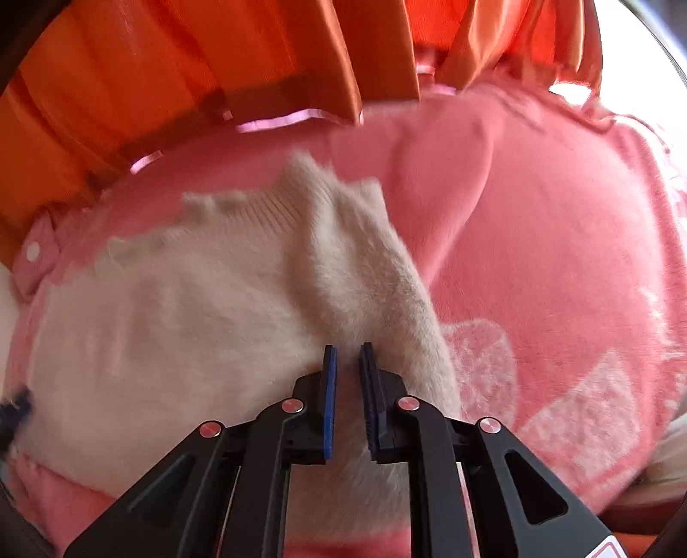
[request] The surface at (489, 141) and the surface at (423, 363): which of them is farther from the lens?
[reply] The surface at (489, 141).
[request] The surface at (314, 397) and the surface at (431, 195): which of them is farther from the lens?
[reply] The surface at (431, 195).
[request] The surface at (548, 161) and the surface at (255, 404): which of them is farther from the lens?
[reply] The surface at (548, 161).
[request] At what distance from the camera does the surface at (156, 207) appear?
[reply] 0.267 metres.
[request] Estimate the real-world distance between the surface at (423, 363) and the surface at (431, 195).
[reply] 0.151 metres.
